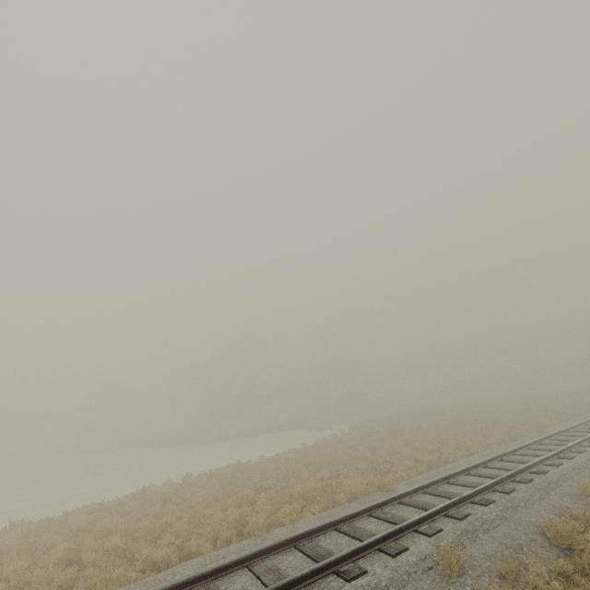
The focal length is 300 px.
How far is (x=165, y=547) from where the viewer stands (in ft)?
25.9

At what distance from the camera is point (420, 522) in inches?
288

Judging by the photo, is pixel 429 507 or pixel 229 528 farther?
pixel 229 528

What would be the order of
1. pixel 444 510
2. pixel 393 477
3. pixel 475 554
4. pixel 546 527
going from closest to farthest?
pixel 475 554 → pixel 546 527 → pixel 444 510 → pixel 393 477

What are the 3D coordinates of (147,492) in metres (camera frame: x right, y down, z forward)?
(-7.01, 9.43, 14.06)

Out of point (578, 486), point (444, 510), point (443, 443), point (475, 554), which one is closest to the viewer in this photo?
point (475, 554)

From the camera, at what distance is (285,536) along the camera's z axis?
7.71 metres

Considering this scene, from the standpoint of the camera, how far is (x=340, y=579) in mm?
5625

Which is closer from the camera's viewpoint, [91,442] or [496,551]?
[496,551]

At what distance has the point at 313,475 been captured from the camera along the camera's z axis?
49.1ft

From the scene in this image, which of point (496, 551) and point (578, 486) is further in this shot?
point (578, 486)

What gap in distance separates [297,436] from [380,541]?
33279mm

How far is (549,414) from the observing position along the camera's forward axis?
25.2 m

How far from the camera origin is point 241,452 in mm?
30812
